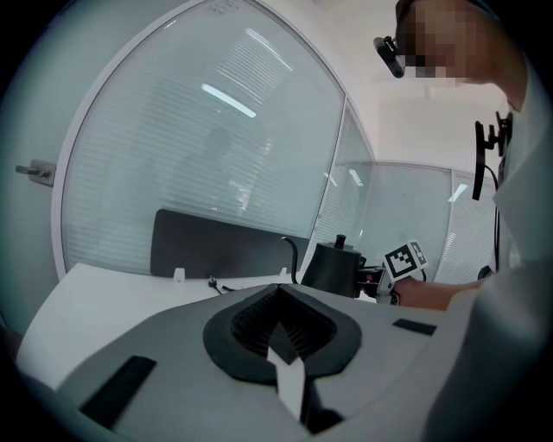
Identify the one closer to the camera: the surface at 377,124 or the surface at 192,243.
surface at 192,243
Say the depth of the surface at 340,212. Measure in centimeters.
113.4
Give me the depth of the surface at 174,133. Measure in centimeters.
31.3
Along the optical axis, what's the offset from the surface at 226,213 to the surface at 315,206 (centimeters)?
36.6
